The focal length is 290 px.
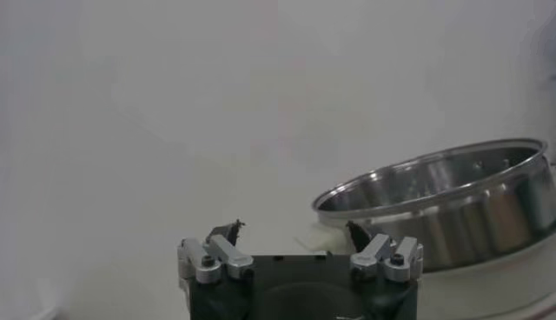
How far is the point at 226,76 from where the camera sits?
0.635 metres

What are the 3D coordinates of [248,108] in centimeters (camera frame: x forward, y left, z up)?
(64.8, 7.1, 12.0)

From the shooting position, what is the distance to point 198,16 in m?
0.614

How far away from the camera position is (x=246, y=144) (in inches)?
25.72

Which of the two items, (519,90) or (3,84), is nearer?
(3,84)

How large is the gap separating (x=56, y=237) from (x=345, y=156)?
66.3 centimetres

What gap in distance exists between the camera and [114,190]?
610 millimetres

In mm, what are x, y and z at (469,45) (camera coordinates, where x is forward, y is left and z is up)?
(768, -516, 313)

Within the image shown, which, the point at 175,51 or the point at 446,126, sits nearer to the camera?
the point at 175,51

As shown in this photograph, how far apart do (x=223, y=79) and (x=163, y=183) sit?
10.38 inches

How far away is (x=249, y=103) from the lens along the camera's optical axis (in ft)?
2.126

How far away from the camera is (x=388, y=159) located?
0.724m

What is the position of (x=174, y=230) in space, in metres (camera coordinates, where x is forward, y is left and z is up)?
(0.640, 0.237, -0.156)

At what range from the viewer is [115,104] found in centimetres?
59.6

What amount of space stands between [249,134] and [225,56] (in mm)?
178

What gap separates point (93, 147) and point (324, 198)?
0.491 m

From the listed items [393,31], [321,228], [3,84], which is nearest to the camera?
[321,228]

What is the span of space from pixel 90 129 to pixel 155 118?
0.432 ft

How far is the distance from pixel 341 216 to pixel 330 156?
0.363 metres

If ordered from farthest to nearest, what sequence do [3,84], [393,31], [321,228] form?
[393,31]
[3,84]
[321,228]

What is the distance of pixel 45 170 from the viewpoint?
58.2 centimetres

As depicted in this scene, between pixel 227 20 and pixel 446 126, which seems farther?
pixel 446 126

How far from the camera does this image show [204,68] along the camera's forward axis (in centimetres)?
62.5
